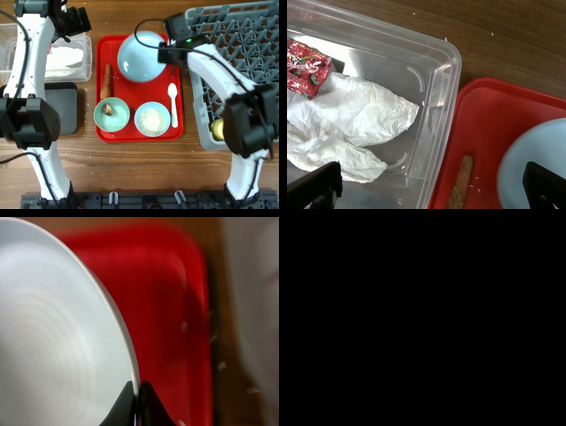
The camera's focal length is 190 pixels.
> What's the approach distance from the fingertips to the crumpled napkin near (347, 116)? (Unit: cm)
12.7 centimeters.
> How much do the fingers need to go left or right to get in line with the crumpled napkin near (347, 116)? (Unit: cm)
10.4 centimeters left.
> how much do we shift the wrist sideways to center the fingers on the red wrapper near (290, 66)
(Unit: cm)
17.4 centimeters left.
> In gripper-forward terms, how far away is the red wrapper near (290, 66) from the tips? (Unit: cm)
15.3 centimeters.
